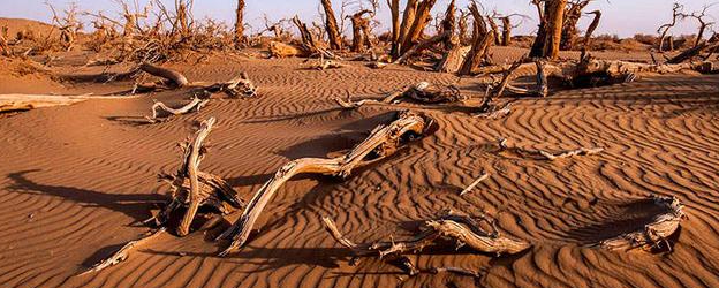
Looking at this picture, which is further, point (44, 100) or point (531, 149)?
point (44, 100)

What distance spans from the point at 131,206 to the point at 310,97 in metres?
5.12

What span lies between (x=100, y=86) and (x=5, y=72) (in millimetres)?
2129

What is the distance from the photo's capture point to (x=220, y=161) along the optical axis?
6.43 meters

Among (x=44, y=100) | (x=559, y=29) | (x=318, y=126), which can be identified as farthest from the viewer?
(x=559, y=29)

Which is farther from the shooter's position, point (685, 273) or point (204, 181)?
point (204, 181)

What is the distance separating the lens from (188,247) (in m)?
4.21

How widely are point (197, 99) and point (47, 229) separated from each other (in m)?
4.91

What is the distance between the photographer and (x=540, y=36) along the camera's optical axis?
45.2 feet

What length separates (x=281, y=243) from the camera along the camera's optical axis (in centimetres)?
409

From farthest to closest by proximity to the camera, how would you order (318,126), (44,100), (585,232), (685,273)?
(44,100)
(318,126)
(585,232)
(685,273)

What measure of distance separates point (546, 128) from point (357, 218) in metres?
3.32

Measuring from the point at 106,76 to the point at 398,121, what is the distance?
10361 mm

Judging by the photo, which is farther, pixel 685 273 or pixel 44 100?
pixel 44 100

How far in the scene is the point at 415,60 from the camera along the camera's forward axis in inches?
604

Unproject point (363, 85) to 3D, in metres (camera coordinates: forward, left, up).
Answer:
(10.93, -0.09, 1.26)

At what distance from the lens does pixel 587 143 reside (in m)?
5.89

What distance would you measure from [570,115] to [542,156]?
208 cm

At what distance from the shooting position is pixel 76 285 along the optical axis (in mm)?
3716

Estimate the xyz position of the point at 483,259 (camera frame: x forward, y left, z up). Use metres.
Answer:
(3.41, -0.84, -0.78)

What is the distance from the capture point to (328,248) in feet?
12.7

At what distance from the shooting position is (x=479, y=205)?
4.37 m

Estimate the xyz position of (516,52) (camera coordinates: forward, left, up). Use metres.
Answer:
(17.16, -5.33, 3.11)
